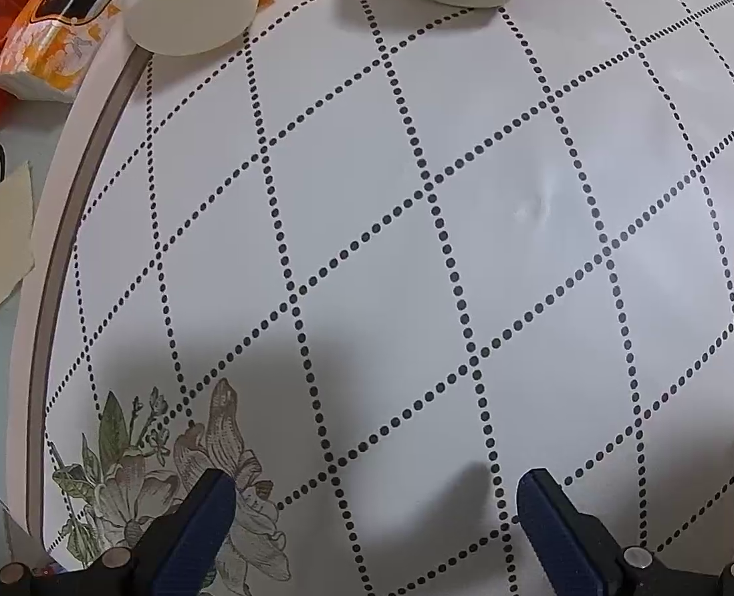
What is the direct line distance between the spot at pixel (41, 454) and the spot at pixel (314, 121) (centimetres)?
Around 24.2cm.
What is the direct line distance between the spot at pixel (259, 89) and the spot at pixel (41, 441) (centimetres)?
Around 23.1cm.
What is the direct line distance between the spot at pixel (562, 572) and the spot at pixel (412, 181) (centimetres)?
Around 13.5cm.
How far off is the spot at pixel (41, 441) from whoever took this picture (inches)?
Around 7.1in.
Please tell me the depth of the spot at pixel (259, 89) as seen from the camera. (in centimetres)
Around 16.6cm.
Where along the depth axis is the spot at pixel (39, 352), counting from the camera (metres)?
Around 0.183m.
